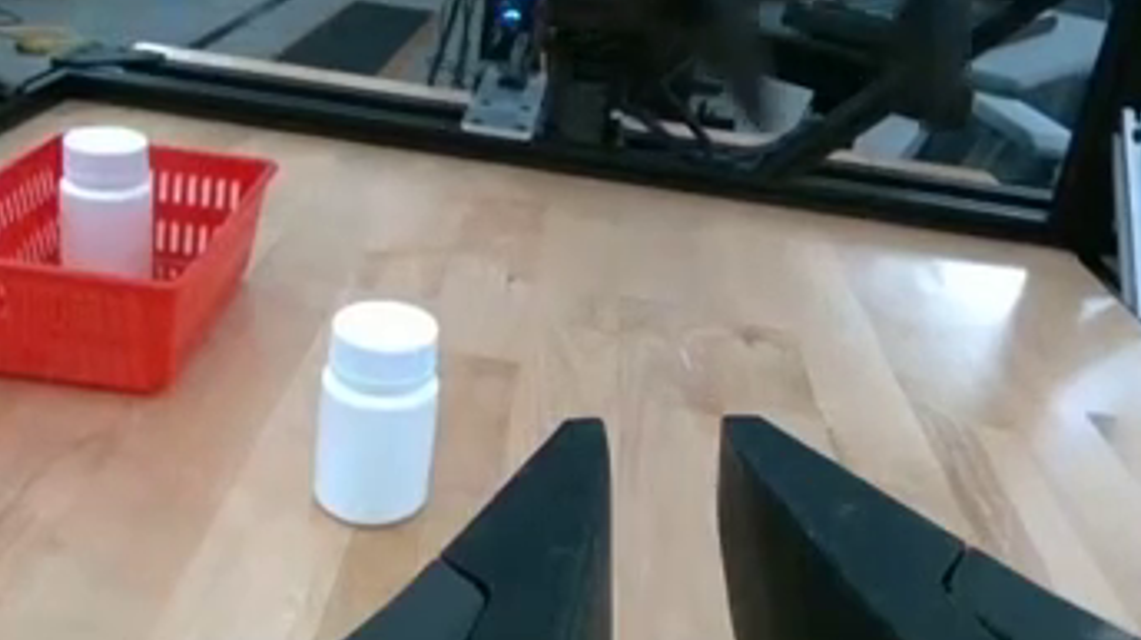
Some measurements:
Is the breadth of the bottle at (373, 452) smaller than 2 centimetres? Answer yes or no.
No.
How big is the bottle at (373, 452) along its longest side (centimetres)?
7.7 centimetres.
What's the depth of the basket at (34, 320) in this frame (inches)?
16.1 inches.
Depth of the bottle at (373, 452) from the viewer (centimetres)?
36.1 centimetres.
